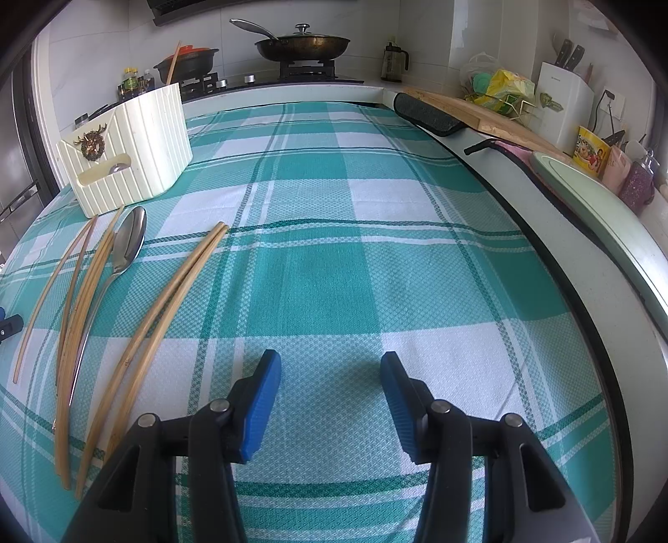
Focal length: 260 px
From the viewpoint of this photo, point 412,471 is 0.089m away.
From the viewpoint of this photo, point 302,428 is 0.103m away.
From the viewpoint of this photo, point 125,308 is 0.141m away.
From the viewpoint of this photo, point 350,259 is 0.169m away.
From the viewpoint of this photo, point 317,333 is 0.135m away.
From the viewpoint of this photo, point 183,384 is 0.112m away.
